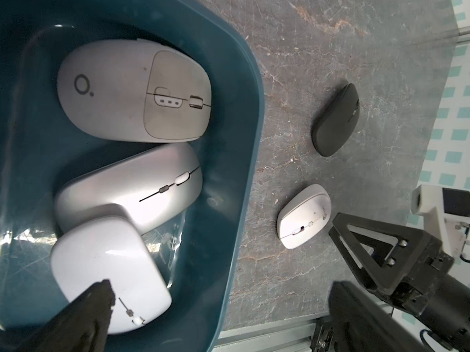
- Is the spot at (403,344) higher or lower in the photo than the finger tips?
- lower
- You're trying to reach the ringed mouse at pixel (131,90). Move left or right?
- left
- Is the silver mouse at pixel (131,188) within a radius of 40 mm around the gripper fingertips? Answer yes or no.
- no
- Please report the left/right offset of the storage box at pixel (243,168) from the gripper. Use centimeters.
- right by 2.1 cm
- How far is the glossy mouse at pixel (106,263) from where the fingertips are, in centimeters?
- 9.9 cm
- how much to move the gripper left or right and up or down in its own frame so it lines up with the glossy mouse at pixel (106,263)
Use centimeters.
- left by 7.6 cm / down by 3.7 cm
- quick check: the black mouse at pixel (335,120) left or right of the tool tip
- right
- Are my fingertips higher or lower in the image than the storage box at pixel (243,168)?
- lower
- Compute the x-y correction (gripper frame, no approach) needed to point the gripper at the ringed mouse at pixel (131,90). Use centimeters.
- left by 5.3 cm / up by 6.5 cm
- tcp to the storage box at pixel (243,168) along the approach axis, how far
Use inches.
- 3.8 in
